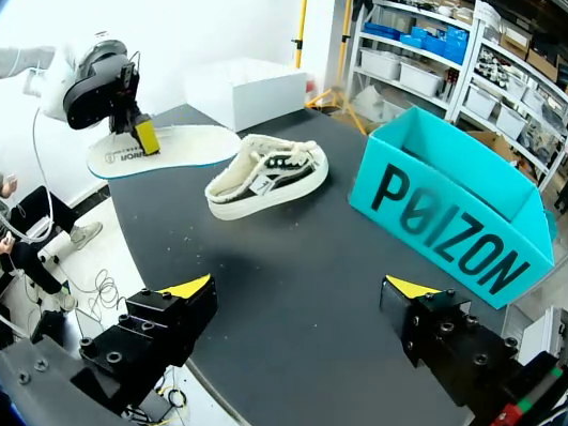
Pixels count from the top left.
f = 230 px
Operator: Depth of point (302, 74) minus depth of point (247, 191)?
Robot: Depth difference is 0.253 meters.
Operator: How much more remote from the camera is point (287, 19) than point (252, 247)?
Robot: Point (287, 19) is 1.133 meters farther back.
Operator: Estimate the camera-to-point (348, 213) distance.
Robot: Approximately 0.416 meters.
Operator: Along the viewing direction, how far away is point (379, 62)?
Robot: Maybe 1.702 meters.
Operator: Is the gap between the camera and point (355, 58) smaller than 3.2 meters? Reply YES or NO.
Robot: YES
